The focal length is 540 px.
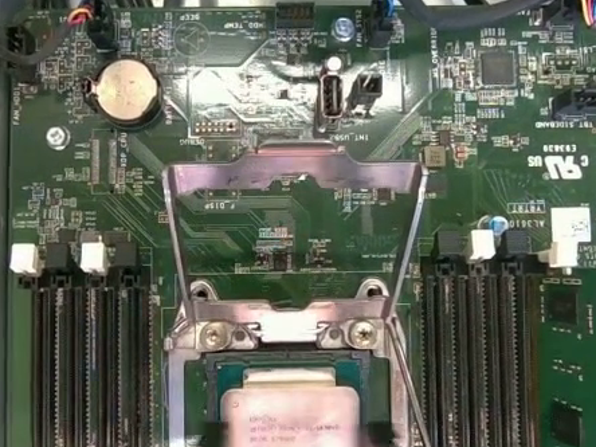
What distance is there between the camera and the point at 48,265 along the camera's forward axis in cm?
15.1

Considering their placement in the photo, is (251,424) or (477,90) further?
(477,90)

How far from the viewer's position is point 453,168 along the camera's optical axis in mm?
179

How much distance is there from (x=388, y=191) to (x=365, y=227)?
14mm

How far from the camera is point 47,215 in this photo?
0.169 meters

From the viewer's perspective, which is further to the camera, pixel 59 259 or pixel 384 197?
pixel 384 197

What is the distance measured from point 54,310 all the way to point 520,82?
0.558ft

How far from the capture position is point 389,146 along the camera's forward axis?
0.178 m

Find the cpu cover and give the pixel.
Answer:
(298, 171)

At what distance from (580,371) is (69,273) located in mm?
150

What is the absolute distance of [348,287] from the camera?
0.173m

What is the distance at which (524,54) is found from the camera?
0.603 feet

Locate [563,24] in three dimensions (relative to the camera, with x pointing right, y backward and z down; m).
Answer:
(0.089, -0.185, -0.067)

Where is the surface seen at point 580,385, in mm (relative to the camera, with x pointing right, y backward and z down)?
(79, -151, 45)

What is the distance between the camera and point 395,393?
0.169m

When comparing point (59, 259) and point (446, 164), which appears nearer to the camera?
point (59, 259)

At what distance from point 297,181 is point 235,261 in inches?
1.28

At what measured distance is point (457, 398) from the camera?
0.170 m
